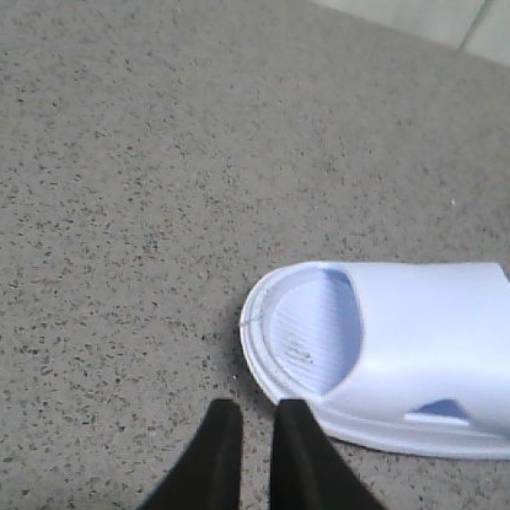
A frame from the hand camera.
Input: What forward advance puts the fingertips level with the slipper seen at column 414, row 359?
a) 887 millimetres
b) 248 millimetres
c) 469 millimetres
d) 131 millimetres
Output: d
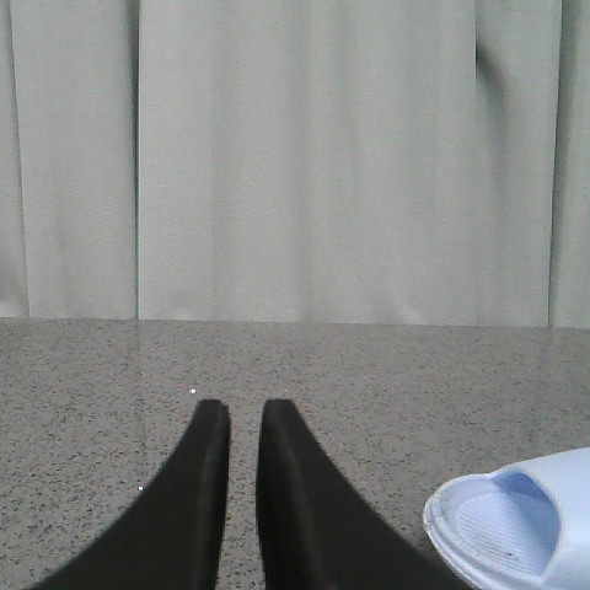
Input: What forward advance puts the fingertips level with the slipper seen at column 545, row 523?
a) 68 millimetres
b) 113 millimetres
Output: b
